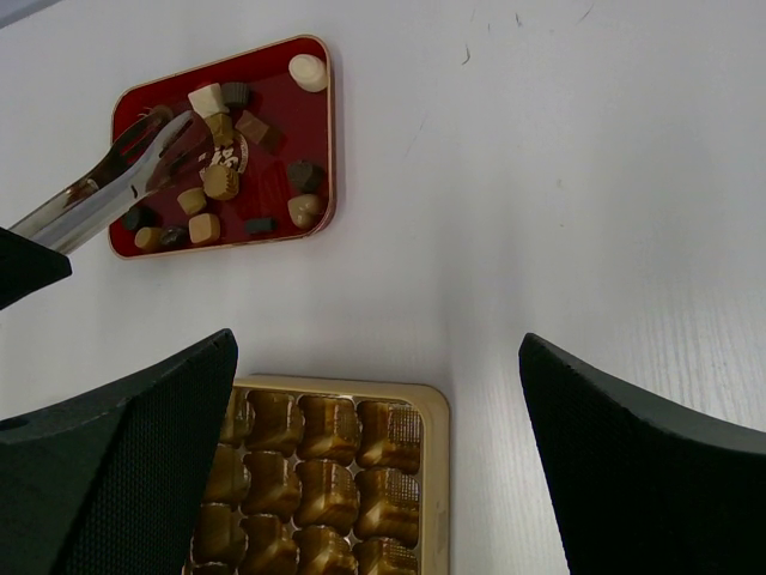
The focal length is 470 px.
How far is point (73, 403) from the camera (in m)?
0.089
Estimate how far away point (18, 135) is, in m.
0.535
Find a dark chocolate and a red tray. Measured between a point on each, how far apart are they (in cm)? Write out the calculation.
Dark chocolate: pixel (306, 176), depth ≈ 36.4 cm
Red tray: pixel (299, 113), depth ≈ 39.1 cm
Difference across the image ≈ 6.1 cm
Depth difference = 39.1 - 36.4 = 2.7 cm
Straight-line distance = √(difference across the image² + depth difference²) = √(6.1² + 2.7²) = 6.7 cm
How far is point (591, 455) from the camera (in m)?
0.098
